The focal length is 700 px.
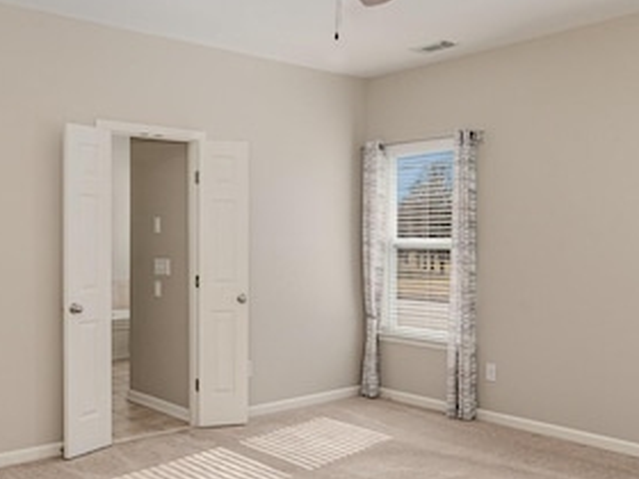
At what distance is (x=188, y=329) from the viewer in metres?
5.23

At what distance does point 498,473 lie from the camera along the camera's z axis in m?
4.17

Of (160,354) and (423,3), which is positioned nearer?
(423,3)

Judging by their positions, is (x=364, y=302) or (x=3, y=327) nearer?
(x=3, y=327)

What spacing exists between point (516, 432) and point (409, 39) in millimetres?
2929

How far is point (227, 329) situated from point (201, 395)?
519 millimetres

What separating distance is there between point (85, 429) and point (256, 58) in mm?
3054

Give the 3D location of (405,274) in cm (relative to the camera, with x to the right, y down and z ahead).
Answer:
(73, 31, 610)

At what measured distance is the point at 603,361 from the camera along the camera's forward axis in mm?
4745

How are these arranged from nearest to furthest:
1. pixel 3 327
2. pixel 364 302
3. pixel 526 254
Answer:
pixel 3 327
pixel 526 254
pixel 364 302

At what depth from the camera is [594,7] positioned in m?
4.52

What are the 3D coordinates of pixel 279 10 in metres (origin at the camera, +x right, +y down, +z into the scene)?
(-0.26, -1.44, 4.43)

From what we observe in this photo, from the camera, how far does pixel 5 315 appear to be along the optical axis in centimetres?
414

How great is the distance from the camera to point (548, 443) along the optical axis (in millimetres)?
4829

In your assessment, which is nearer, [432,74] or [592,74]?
[592,74]

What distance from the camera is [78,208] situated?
4315 millimetres

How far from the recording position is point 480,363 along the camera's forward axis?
17.8 ft

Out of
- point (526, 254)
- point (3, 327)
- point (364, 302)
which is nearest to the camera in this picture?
point (3, 327)

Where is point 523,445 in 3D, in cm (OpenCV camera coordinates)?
(136, 140, 475)

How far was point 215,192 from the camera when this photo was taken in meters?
5.10

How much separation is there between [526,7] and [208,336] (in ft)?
10.1

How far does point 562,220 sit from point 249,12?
255 centimetres

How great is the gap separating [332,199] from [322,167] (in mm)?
289
